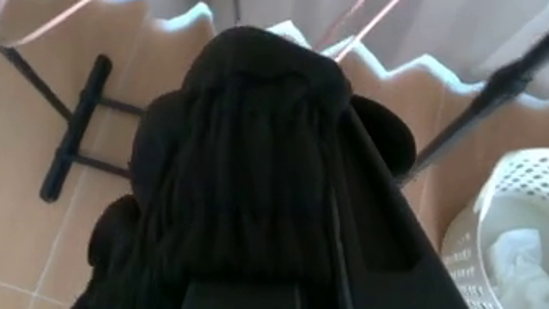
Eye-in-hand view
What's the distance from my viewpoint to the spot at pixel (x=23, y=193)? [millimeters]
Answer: 1324 mm
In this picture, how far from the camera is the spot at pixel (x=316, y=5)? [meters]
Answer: 1.219 m
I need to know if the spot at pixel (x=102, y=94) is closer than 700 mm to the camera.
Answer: no
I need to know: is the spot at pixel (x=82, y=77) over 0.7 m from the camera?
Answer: yes
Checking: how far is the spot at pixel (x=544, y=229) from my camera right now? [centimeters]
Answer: 131.3 cm
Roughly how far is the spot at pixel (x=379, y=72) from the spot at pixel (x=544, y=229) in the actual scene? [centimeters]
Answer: 56.4 cm
